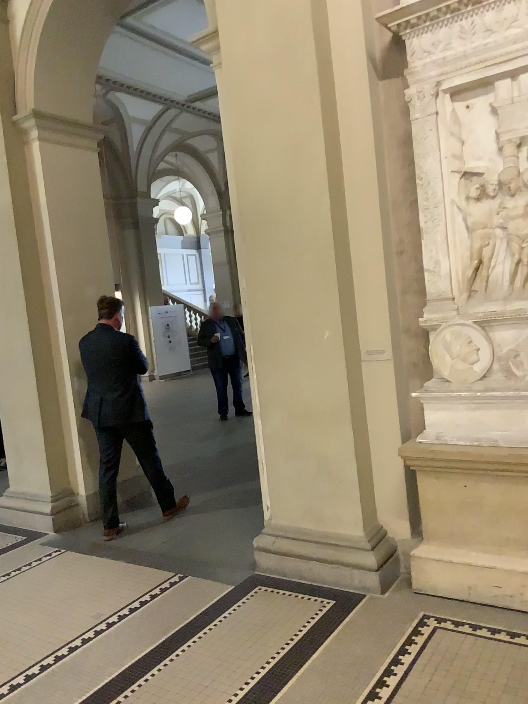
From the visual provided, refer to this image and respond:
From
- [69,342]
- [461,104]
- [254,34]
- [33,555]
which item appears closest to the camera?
[461,104]

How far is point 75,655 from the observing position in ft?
9.20

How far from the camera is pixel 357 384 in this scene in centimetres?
325

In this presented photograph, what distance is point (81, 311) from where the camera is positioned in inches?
193

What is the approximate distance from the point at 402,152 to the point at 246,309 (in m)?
1.21

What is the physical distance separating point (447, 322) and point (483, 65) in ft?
3.98

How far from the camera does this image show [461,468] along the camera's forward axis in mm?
2925

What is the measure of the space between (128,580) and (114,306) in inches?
75.2

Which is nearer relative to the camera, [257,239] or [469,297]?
[469,297]

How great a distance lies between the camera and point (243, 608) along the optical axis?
10.1ft

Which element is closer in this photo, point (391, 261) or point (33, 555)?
point (391, 261)

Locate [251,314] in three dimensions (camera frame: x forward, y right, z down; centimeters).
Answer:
(346, -7, -22)

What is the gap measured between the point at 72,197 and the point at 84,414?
1.79 m

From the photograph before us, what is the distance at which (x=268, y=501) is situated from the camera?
3.54 meters

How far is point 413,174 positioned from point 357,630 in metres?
2.28

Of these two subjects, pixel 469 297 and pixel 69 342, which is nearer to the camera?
pixel 469 297

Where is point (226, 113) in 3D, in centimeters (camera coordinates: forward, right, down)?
(338, -21, -136)

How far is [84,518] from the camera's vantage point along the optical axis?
4.74 m

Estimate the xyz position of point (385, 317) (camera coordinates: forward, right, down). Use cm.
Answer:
(327, 67, -19)

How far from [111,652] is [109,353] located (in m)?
2.08

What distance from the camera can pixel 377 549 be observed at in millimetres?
3188

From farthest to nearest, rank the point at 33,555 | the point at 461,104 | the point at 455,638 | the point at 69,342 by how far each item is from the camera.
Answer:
1. the point at 69,342
2. the point at 33,555
3. the point at 461,104
4. the point at 455,638

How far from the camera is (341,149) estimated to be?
3.16 meters
